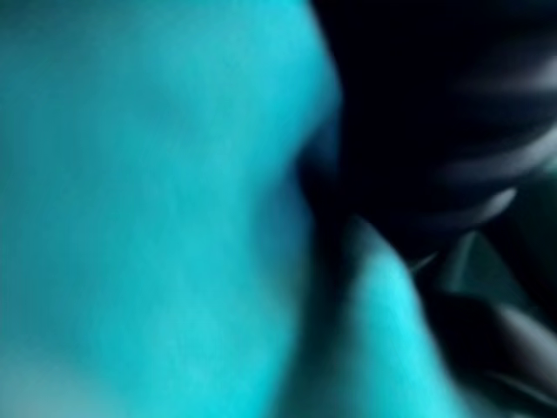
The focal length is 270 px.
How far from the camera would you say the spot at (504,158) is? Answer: 7.0 cm.
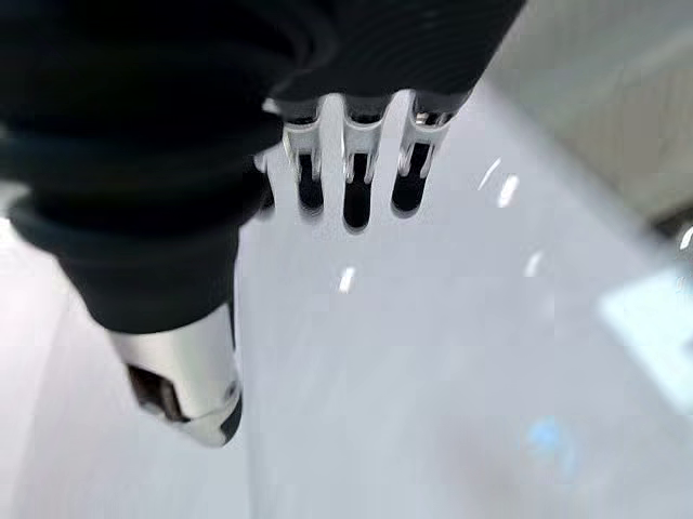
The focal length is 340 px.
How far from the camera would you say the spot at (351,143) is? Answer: 15.1 cm.
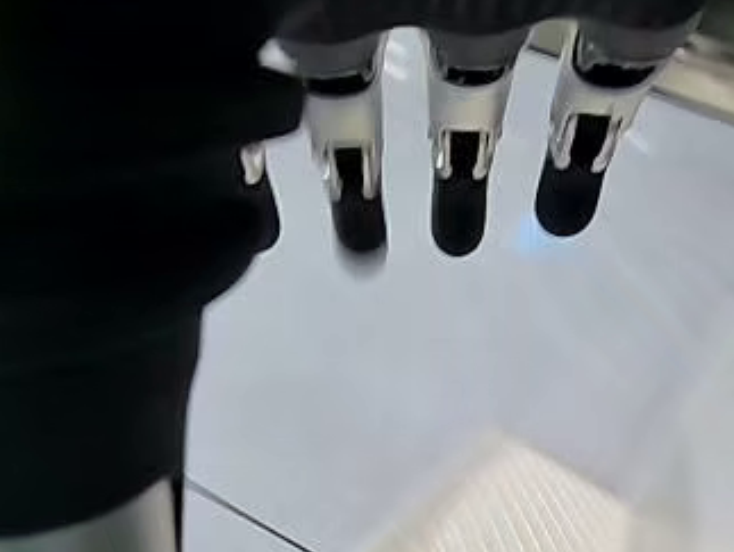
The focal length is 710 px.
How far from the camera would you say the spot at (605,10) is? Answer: 9.9 cm.
